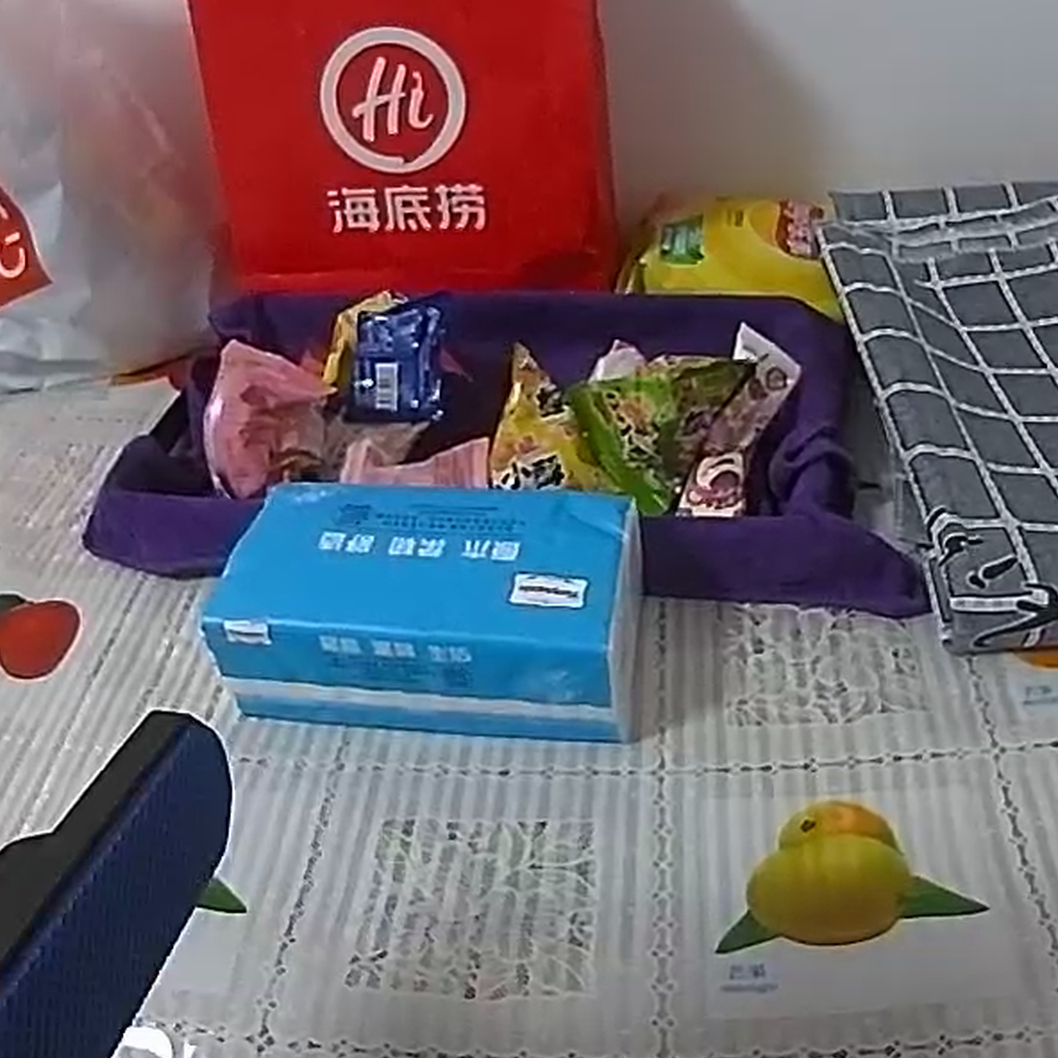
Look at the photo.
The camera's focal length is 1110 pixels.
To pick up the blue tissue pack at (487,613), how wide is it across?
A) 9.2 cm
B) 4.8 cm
A) 9.2 cm
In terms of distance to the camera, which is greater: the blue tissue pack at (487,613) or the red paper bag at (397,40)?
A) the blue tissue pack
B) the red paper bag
B) the red paper bag
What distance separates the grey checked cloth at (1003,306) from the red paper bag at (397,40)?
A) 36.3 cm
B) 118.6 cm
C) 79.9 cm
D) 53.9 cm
A) 36.3 cm
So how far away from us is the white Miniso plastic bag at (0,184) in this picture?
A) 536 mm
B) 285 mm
A) 536 mm
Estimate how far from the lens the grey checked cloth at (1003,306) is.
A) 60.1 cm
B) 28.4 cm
A) 60.1 cm
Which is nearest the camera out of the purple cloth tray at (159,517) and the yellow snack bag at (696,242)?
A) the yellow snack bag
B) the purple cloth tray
B) the purple cloth tray
